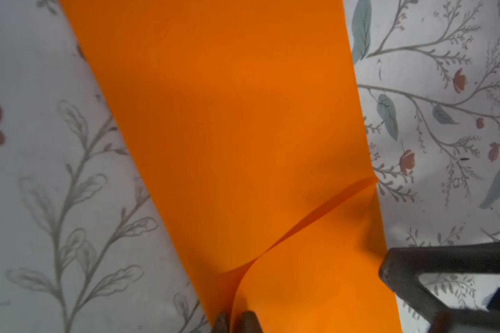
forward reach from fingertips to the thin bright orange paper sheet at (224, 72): 3.1cm
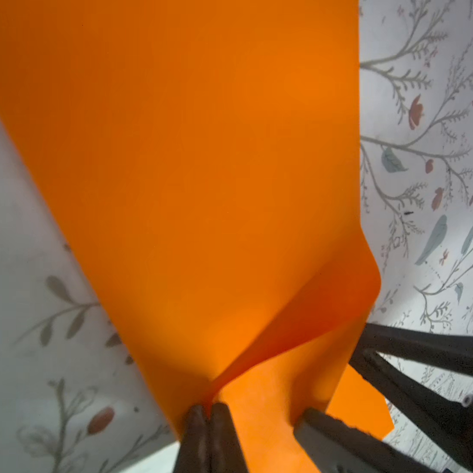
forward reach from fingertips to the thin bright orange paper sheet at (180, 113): 0.9cm
